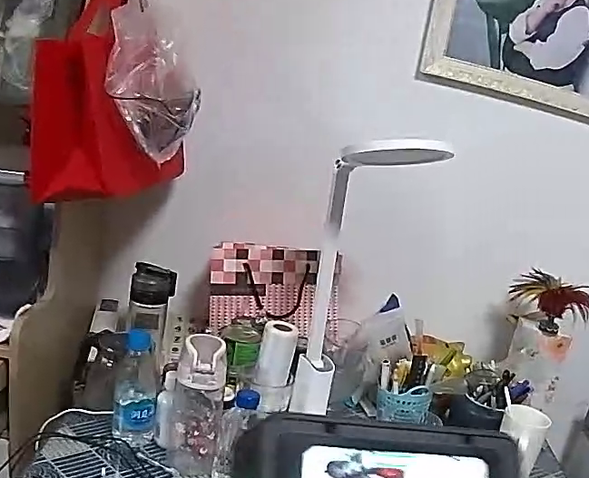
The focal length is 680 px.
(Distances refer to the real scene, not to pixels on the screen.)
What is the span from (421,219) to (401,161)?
0.349 m

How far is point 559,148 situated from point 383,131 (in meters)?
0.340

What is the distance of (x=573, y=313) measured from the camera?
117.8 cm

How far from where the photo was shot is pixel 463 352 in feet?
3.866

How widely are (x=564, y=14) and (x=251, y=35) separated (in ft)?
1.920

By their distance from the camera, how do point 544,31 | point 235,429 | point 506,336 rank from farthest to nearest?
point 506,336 → point 544,31 → point 235,429

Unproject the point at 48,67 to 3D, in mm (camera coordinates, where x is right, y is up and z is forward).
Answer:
(-341, 253, 890)

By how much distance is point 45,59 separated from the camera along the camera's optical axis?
0.885m

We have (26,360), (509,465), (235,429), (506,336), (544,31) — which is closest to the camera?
(509,465)

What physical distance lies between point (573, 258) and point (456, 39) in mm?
486

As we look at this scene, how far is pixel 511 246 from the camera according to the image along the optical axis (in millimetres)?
1272

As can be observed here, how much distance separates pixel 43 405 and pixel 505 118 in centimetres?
97.9

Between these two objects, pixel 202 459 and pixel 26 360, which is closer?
pixel 202 459

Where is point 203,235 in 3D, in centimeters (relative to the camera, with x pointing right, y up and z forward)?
(-17.4, 1.0, 129.8)

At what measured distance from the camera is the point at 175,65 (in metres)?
0.945

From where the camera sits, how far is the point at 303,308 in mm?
1205

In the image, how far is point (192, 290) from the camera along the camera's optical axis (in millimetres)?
1317

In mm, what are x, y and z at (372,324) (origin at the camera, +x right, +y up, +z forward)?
(133, -145, 1145)

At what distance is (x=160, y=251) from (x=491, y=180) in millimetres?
649

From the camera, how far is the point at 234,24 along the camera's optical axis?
4.017ft

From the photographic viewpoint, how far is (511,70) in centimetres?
121.0

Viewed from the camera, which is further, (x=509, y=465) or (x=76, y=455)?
(x=76, y=455)
